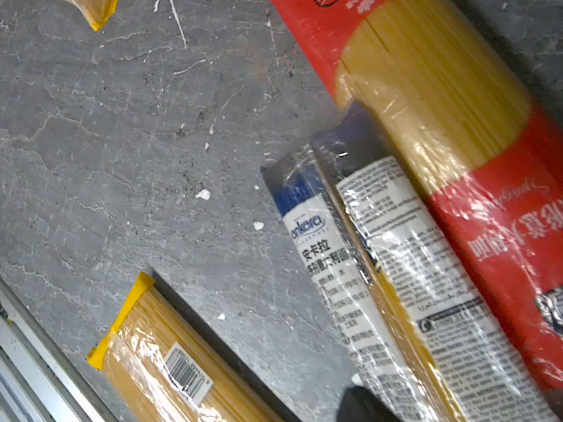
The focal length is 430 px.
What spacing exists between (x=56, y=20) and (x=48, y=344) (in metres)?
0.328

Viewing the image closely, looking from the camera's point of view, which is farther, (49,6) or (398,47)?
(49,6)

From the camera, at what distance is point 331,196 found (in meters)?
0.297

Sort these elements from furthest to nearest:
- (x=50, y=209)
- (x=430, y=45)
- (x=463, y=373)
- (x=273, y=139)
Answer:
(x=50, y=209), (x=273, y=139), (x=430, y=45), (x=463, y=373)

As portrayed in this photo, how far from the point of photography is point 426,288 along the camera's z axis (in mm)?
278

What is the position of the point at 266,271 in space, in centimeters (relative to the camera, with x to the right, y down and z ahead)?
(-1.4, 4.1, 33.8)

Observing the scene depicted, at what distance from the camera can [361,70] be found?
30.5 cm

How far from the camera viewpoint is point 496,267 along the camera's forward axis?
0.916 feet

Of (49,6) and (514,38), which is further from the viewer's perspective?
(49,6)

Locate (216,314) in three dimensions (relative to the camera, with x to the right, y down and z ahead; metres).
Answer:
(-0.053, 0.075, 0.346)

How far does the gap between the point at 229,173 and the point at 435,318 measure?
163mm

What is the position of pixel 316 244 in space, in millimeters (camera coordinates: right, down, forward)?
(19, 19, 299)

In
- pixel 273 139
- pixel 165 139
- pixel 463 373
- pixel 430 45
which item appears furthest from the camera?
pixel 165 139

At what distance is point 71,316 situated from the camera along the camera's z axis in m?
0.383

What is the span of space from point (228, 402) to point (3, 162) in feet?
1.121

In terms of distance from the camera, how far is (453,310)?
0.274 meters

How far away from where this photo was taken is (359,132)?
0.963 feet

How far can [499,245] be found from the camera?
0.909 ft

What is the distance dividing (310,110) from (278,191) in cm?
6.5

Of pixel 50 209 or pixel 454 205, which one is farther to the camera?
pixel 50 209

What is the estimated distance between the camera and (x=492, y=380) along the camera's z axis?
267mm

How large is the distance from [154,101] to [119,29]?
0.089 metres

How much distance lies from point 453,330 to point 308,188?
104 millimetres
